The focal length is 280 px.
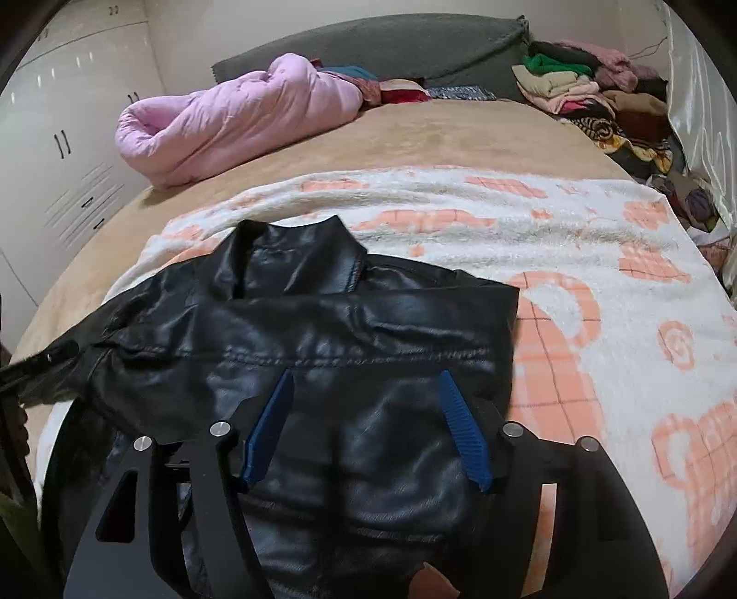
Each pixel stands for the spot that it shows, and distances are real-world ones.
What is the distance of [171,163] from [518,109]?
1.426 metres

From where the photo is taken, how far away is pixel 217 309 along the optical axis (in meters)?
0.225

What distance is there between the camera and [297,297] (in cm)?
22.3

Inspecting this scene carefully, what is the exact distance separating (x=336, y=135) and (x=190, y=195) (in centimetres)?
48.0

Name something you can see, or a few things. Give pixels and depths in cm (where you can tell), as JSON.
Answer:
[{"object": "pink quilt", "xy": [230, 115], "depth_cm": 62.5}, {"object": "grey headboard cushion", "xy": [392, 46]}]

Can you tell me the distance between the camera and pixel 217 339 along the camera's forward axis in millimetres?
207

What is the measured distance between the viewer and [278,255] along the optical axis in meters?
0.300

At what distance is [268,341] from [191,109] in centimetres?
86.0

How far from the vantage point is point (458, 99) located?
1147mm

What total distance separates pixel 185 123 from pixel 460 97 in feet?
4.301

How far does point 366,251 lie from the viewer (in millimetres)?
277

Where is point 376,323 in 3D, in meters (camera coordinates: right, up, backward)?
(0.007, -0.014, -0.200)

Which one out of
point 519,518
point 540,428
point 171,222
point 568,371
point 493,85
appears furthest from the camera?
point 493,85

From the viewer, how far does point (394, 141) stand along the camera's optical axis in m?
0.632

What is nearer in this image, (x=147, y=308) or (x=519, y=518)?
(x=519, y=518)

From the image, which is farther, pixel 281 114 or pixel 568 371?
pixel 281 114

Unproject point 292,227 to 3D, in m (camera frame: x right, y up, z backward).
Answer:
(-0.101, 0.103, -0.366)

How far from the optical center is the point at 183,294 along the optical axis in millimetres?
279
